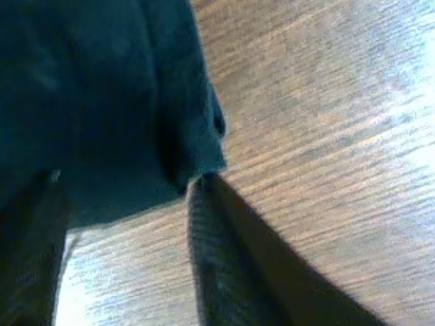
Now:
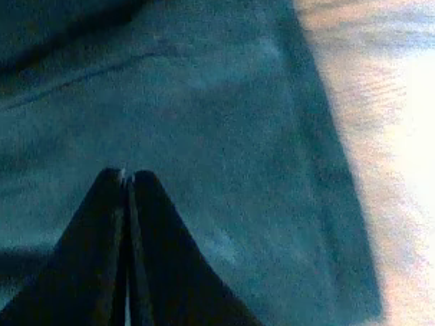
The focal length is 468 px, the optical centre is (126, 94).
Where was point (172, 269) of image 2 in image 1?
on the gripper
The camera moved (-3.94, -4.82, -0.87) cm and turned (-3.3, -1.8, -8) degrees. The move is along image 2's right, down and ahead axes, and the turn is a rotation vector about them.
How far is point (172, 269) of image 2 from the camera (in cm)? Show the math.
Same point in image 1: it moves with the camera, so can't triangulate
Depth: about 6.2 cm
